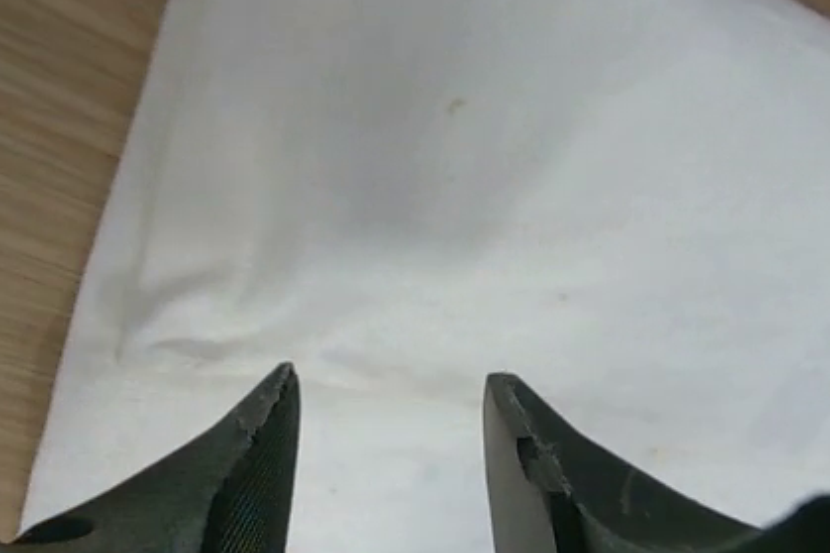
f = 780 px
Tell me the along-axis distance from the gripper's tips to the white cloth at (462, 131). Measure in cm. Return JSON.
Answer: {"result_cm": 4.6}
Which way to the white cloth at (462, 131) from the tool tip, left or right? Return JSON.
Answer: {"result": "right"}
